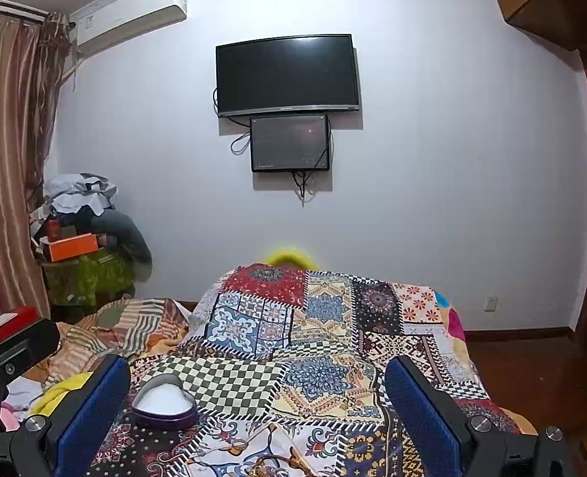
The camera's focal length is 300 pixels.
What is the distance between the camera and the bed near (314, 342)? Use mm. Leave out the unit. 688
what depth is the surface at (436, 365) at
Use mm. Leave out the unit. 623
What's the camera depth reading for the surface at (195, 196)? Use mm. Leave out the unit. 1642
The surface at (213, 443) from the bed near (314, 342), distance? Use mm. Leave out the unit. 387
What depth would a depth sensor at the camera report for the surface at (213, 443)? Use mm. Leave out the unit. 336
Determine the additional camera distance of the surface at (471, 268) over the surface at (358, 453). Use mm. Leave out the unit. 1212
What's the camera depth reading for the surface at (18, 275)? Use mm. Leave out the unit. 1215
